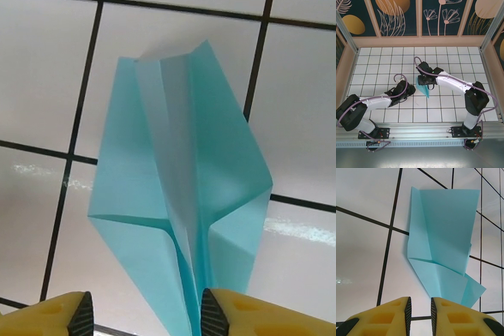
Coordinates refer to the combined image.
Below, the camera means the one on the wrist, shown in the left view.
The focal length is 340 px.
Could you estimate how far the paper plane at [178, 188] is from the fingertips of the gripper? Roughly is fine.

11 cm

